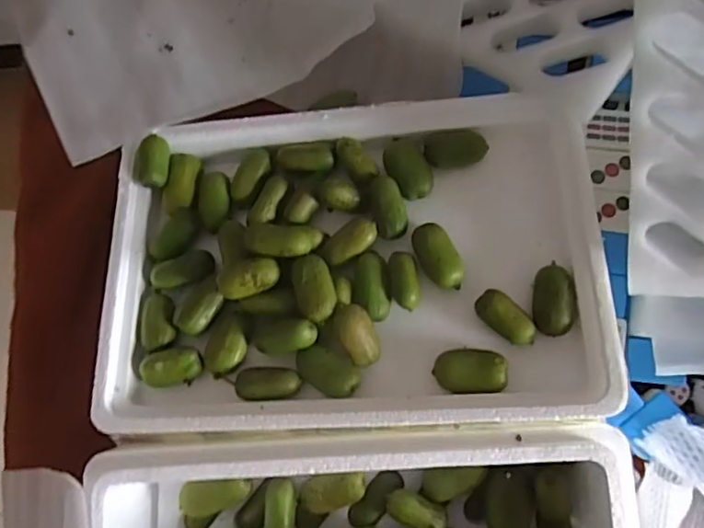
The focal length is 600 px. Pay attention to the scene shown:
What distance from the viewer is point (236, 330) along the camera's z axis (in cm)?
41.7

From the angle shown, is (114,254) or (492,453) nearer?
(492,453)

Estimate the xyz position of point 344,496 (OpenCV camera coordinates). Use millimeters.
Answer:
(-5, 158, 410)

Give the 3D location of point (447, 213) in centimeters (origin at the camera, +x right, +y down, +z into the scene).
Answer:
(7.1, -3.7, 44.7)

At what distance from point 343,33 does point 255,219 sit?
0.159 meters

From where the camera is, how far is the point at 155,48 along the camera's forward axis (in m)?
0.492

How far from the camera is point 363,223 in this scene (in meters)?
0.432

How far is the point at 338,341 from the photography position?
1.308 ft

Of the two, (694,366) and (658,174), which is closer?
(658,174)

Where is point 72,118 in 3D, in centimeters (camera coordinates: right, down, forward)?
(-22.0, -11.5, 47.7)

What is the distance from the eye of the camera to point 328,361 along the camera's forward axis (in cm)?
40.2

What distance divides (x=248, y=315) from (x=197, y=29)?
0.808ft

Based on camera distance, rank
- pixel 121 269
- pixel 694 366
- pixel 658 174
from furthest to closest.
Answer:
1. pixel 121 269
2. pixel 694 366
3. pixel 658 174

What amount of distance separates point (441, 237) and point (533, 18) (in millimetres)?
172

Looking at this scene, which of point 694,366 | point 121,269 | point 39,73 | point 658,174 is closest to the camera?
point 658,174

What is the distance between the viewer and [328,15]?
461 mm

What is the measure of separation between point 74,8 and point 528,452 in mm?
484

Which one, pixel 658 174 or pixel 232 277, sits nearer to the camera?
pixel 658 174

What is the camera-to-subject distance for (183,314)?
42.5cm

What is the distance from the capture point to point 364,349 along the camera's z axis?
398mm

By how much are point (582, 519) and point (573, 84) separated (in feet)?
0.964

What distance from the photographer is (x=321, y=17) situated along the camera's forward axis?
465 millimetres

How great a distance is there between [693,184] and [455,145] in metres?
0.164
